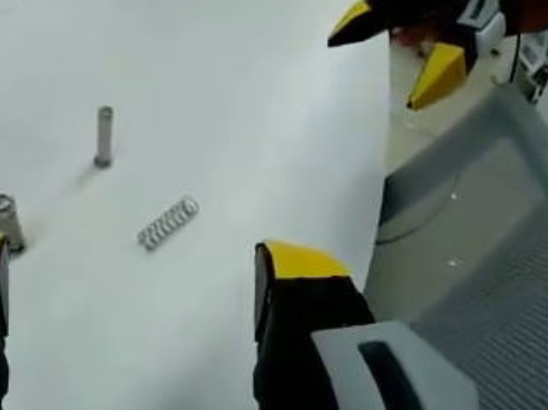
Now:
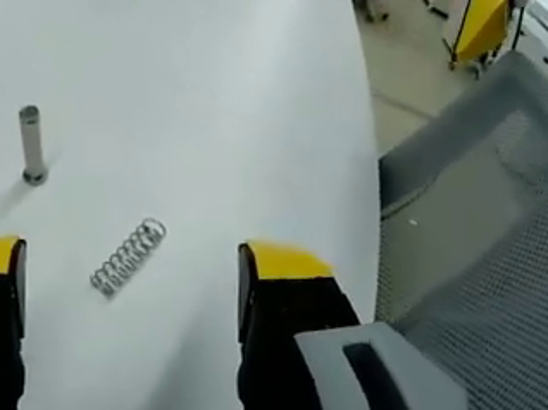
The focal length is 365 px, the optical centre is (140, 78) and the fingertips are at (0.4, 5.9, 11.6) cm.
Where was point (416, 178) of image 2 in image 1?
[415, 193]
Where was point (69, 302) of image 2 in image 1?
[116, 256]
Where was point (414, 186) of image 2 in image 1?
[413, 200]
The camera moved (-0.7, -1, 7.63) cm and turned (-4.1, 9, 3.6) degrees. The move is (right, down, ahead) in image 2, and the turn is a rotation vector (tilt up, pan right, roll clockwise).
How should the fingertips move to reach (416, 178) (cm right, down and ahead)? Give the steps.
Match in image 1: (415, 193)
Lens distortion: too large to triangulate
Estimated depth ≈ 23.5 cm
Right of the camera ≈ 23.3 cm
Down from the camera ≈ 8.5 cm
From the fingertips = (right, down, depth) - fingertips = (23.3, 8.5, 23.5) - (0.4, 5.9, 11.6) = (22.9, 2.6, 11.9) cm
Between the fingers? no
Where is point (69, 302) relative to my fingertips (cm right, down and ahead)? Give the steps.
Match in image 1: (116, 256)
Lens distortion: too large to triangulate
Estimated depth ≈ 16.3 cm
Right of the camera ≈ -3.7 cm
Down from the camera ≈ 11.8 cm
From the fingertips = (right, down, depth) - fingertips = (-3.7, 11.8, 16.3) - (0.4, 5.9, 11.6) = (-4.1, 5.9, 4.7) cm
Between the fingers? no
